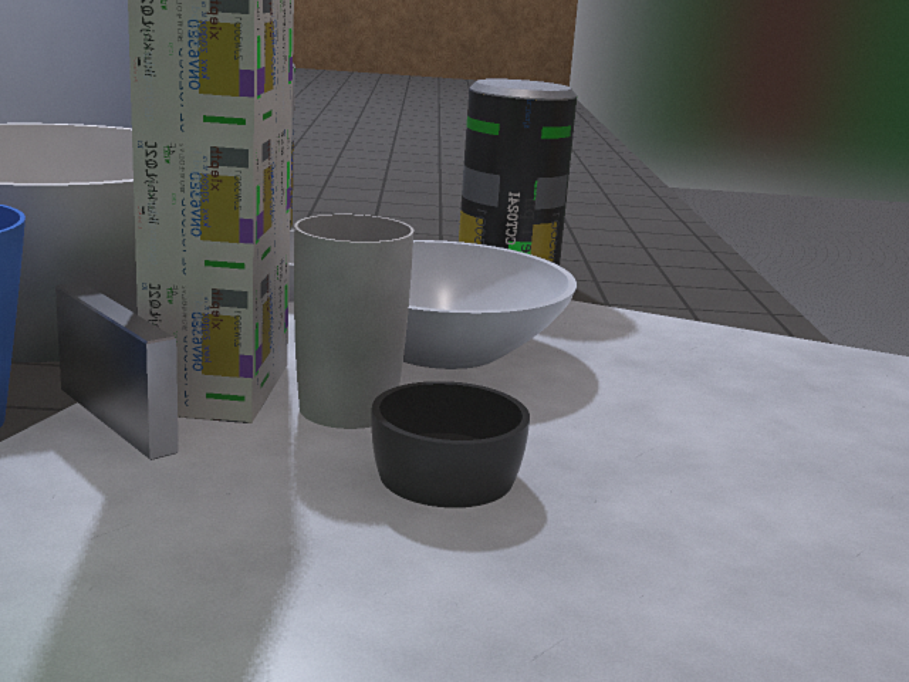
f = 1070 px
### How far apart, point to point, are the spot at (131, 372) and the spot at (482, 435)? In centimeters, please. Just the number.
14.0

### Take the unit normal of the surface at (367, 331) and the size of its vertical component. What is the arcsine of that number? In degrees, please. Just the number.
2

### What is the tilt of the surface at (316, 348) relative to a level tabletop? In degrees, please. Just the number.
87

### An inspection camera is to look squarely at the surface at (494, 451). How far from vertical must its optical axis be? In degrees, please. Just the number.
88

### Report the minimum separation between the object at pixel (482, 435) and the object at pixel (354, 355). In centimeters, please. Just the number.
2.1

